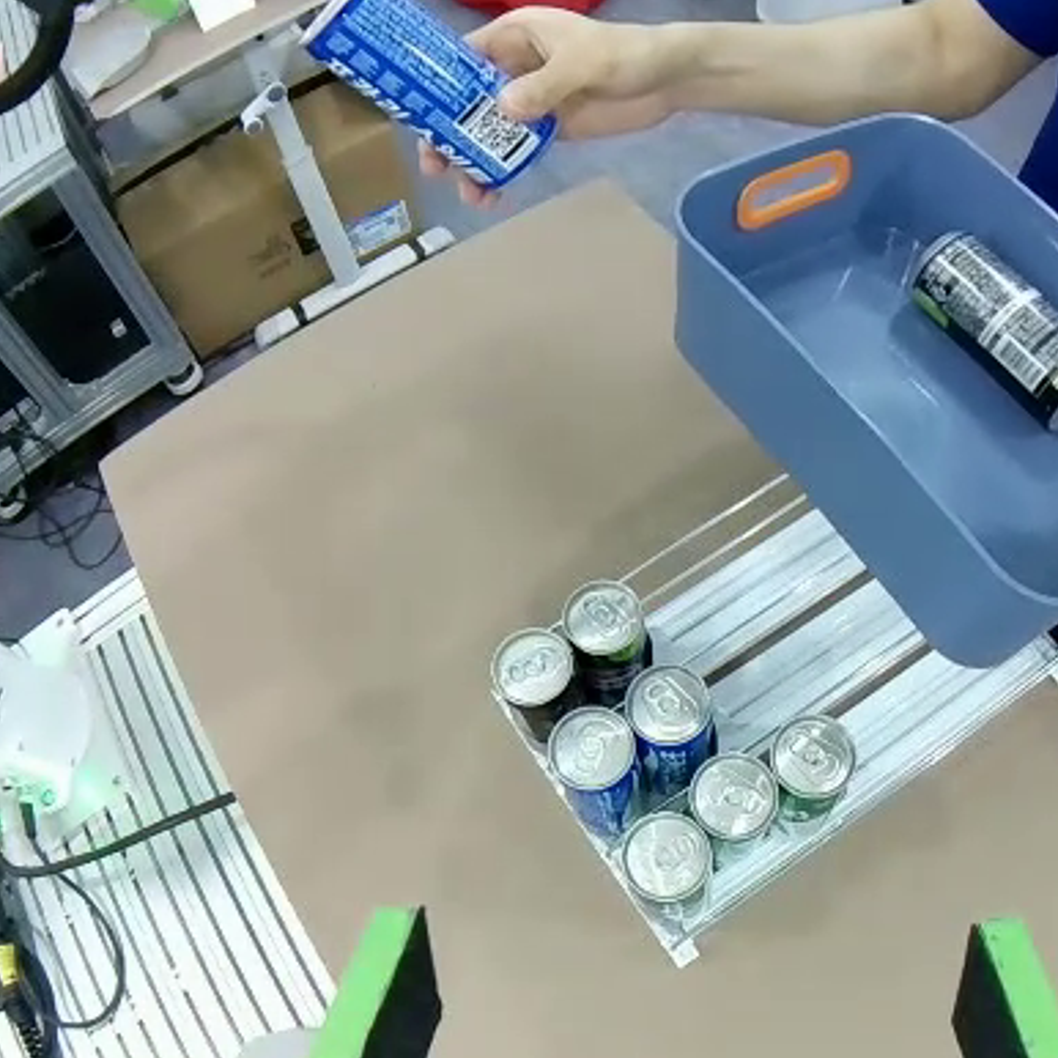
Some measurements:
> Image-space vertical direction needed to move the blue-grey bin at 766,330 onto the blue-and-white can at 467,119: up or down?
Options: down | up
up
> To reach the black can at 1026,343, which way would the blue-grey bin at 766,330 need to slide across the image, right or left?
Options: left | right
right
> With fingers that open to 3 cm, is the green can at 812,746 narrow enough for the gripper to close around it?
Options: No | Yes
No
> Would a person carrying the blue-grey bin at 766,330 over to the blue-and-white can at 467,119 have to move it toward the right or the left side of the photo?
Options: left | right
left
